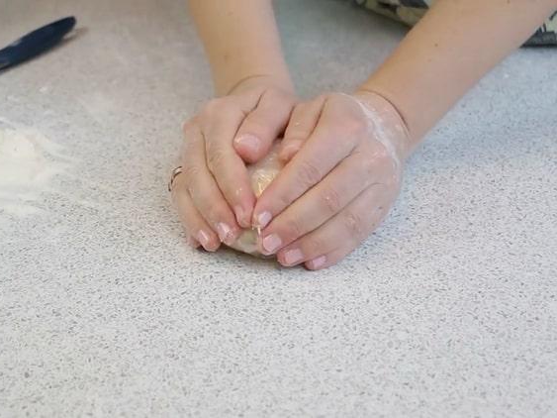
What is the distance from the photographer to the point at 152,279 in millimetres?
493

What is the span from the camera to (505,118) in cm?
67

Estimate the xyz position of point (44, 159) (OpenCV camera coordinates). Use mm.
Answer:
(-196, -41, 614)

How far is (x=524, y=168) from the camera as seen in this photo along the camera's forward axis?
0.60m

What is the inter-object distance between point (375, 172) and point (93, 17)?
1.59 feet

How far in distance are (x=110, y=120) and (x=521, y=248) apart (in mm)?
370

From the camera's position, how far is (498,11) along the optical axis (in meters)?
0.57

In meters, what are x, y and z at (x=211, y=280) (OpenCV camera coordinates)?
(-0.04, 0.05, 0.49)

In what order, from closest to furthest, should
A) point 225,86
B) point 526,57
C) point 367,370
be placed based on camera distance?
point 367,370
point 225,86
point 526,57

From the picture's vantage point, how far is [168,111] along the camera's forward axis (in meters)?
0.68

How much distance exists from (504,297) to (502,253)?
4 centimetres

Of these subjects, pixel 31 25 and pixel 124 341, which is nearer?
pixel 124 341

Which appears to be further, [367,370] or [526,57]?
[526,57]

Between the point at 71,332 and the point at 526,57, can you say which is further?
the point at 526,57

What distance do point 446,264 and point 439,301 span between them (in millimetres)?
37

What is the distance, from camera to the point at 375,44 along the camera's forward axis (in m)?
0.79

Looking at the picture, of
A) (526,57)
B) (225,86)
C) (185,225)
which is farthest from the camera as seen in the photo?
(526,57)

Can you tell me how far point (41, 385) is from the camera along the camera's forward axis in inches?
16.5

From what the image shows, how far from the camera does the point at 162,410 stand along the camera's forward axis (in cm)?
41

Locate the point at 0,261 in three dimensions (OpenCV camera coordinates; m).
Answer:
(-0.19, 0.04, 0.51)

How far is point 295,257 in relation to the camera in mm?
487

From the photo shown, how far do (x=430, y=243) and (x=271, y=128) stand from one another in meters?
0.14

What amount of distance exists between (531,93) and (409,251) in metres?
0.27
